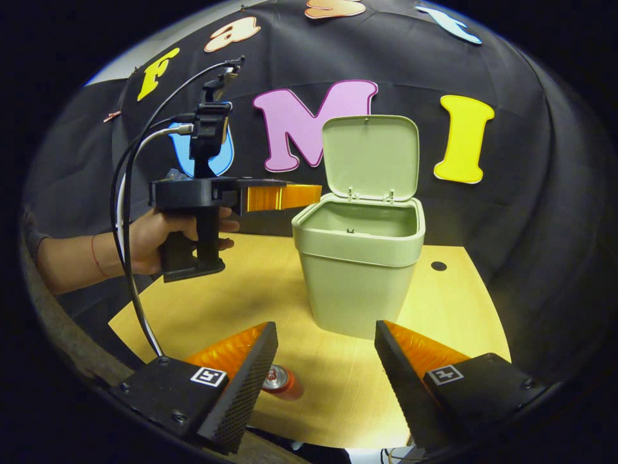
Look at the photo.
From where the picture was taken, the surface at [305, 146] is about 0.54 metres away.
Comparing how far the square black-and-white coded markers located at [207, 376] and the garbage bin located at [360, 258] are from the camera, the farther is the garbage bin.
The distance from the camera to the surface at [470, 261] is 0.53 metres.
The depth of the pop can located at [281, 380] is 0.22 metres.
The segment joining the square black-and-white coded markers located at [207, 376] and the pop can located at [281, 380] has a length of 0.23 metres.
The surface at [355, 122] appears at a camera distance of 0.34 metres.
